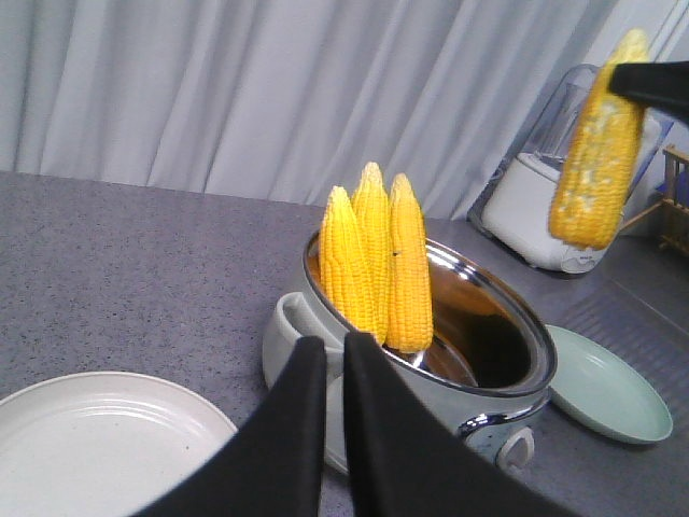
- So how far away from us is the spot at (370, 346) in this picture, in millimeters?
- 109 millimeters
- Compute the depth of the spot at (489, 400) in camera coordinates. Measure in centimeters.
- 38 centimeters
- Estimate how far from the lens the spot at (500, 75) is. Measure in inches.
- 36 inches
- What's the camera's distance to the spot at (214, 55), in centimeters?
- 69 centimeters
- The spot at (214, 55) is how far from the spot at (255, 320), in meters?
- 0.35 meters
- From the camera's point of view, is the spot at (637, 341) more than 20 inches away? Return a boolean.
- true
